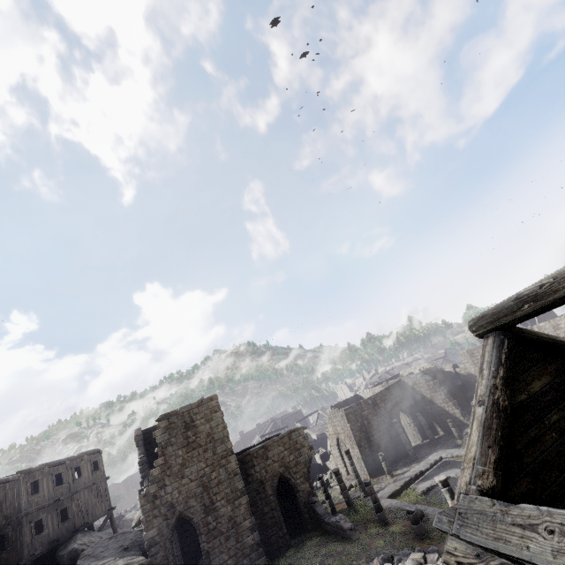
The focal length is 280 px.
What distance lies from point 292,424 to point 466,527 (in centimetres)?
6449

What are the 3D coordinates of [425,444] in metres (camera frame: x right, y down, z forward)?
(16.12, 18.21, 31.75)

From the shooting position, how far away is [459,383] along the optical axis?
129 ft

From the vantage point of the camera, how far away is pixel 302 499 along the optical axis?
799 inches

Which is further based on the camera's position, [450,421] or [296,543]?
[450,421]

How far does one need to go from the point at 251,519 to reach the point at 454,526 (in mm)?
19621

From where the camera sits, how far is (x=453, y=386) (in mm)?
38906

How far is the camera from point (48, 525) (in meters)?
22.1

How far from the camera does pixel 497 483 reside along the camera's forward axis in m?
3.42

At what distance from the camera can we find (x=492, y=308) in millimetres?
4980

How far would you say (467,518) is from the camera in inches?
123

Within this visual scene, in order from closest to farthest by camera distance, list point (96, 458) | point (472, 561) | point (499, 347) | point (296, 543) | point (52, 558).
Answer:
point (472, 561), point (499, 347), point (296, 543), point (52, 558), point (96, 458)

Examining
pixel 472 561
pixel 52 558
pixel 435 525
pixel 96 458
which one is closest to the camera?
pixel 472 561

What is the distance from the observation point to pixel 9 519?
2053 cm

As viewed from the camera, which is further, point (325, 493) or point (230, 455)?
point (325, 493)

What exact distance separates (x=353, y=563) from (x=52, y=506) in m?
24.3

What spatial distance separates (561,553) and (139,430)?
2547 centimetres

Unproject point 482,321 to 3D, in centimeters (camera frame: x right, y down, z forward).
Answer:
(362, 71, 511)

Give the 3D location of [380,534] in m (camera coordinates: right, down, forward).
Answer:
(5.82, 15.04, 16.86)

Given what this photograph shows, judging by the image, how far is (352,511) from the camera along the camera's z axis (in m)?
20.1

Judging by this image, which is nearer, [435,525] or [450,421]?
[435,525]

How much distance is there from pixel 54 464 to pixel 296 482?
2135 cm

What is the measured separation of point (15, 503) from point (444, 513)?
31.1 meters
